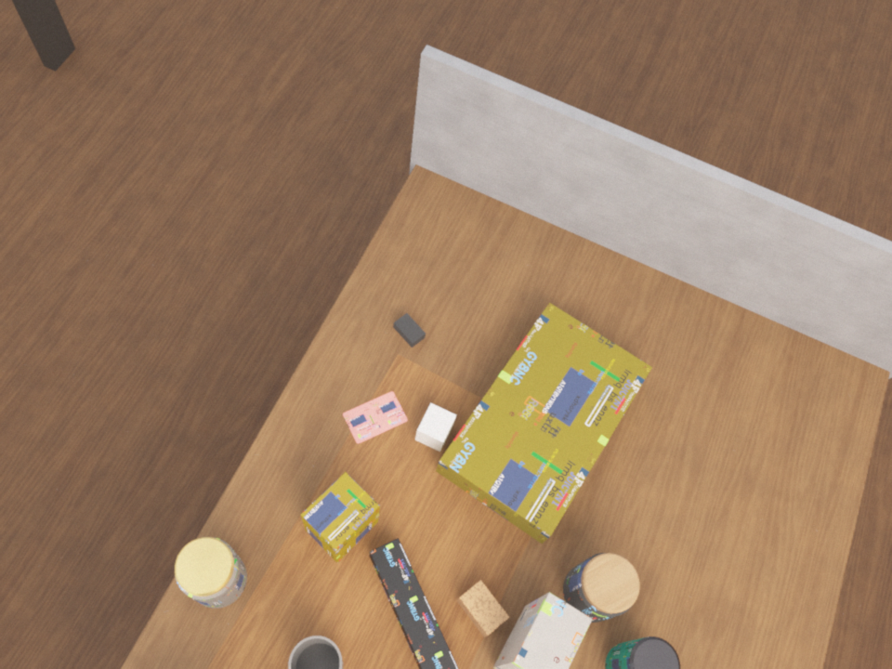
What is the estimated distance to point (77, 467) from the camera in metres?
1.85

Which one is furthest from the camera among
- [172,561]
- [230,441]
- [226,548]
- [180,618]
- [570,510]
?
[230,441]

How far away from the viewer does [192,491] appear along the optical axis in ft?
6.08

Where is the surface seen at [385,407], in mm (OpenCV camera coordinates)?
(-94, 113, 1267)

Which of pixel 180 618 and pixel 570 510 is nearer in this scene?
pixel 180 618

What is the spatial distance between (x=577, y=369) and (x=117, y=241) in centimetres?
136.4

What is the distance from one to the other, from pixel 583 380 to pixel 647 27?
1.74 m

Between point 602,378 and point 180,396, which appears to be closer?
point 602,378

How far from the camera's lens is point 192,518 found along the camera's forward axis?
182.9cm

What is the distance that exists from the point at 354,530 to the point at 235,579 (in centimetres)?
16.2

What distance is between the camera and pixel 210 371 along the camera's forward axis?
1.97 metres

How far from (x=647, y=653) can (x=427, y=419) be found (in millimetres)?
433

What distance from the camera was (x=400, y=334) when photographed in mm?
1318

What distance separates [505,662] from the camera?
1046 mm

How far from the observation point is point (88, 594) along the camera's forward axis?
174.4 centimetres

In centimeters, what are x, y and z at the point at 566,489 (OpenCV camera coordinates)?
(17.3, 22.2, 117.9)

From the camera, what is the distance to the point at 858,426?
1335mm
